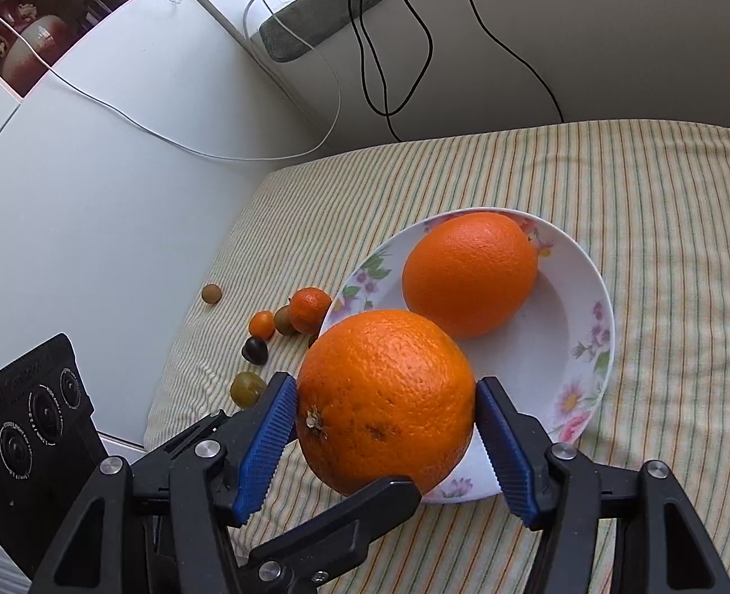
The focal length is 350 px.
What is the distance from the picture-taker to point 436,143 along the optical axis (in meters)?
0.319

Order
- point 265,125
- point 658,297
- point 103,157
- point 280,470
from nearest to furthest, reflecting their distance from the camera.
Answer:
1. point 658,297
2. point 280,470
3. point 103,157
4. point 265,125

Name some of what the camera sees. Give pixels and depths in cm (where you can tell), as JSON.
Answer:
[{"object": "large orange", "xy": [387, 397], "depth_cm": 10.1}, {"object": "white floral plate", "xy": [582, 332], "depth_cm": 14.9}, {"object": "white cabinet", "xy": [69, 191]}]

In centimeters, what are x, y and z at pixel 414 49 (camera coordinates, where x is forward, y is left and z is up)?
(35.3, -5.9, 31.0)

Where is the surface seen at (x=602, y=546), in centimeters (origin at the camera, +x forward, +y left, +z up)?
(10.5, -11.3, -12.3)

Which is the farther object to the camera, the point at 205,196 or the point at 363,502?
the point at 205,196

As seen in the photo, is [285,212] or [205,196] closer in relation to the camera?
[285,212]

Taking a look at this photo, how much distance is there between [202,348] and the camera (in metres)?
0.381

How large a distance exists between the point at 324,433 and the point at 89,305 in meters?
0.418

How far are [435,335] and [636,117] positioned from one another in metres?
0.436

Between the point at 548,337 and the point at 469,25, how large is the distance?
1.181 ft

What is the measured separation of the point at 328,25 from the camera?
36.7 cm

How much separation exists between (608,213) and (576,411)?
142 mm

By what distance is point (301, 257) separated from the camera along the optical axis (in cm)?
35.3

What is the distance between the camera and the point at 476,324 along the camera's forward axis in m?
0.170

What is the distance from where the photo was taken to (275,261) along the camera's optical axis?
1.250 ft

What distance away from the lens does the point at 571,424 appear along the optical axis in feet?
0.413

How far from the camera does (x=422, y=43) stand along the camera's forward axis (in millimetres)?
341
